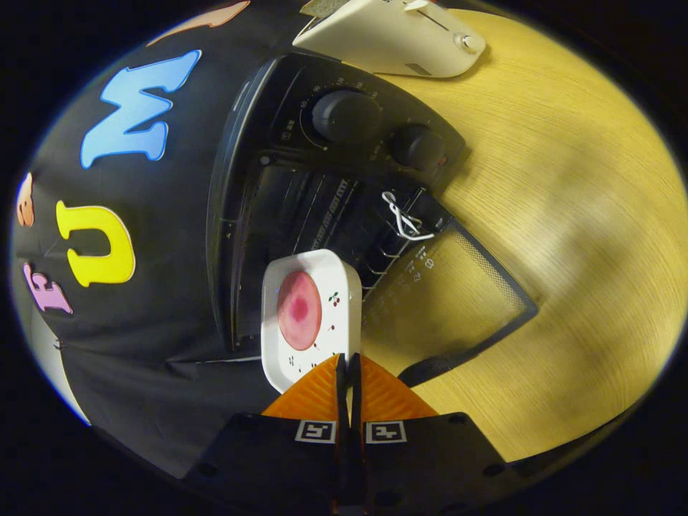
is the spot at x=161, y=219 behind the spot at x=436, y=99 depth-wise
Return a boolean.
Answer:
True
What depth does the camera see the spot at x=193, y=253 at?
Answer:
565 millimetres.
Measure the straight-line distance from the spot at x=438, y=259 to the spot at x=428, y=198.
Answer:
71 millimetres.
